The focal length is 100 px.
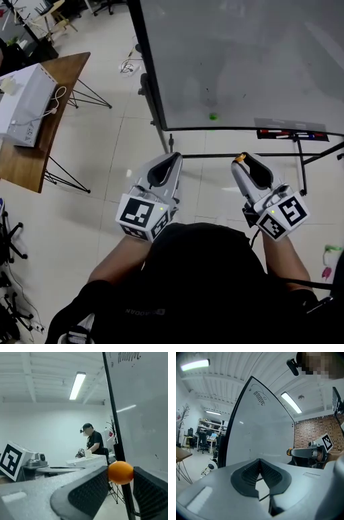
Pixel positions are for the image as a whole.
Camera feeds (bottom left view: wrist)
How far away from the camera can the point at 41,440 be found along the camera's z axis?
10.286 ft

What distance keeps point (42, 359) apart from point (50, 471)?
2.344m

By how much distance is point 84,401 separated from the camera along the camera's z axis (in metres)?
3.448

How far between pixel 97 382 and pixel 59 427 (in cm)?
185.6

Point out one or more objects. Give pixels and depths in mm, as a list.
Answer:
- small round orange magnet [120, 472]: 100 mm

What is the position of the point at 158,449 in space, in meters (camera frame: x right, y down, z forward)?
(0.207, 0.047, 0.222)

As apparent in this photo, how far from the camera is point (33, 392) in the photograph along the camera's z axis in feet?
8.997

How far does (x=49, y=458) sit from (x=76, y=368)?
262.0 cm

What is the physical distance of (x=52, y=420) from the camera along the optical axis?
329.1cm

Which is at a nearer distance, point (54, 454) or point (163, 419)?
point (163, 419)

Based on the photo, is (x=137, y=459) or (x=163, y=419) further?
(x=137, y=459)

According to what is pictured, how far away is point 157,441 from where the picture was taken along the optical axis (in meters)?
0.221

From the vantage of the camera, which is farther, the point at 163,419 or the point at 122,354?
the point at 122,354

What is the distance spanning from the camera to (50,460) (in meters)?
3.117

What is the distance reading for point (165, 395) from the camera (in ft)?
0.588

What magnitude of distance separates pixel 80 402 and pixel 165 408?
143.28 inches

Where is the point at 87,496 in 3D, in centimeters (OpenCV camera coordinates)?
(0.0, 5.1, 7.8)

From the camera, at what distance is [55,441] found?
3225 mm
